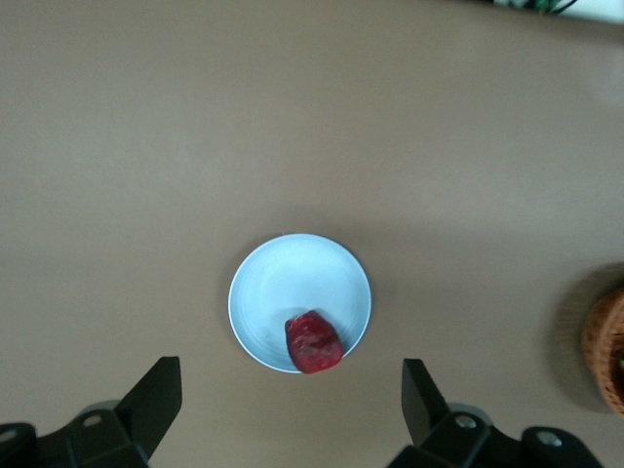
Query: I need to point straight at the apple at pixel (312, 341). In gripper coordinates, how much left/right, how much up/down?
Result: 0.6 cm to the right; 10.1 cm down
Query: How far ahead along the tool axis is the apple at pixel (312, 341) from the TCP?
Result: ~32.0 cm
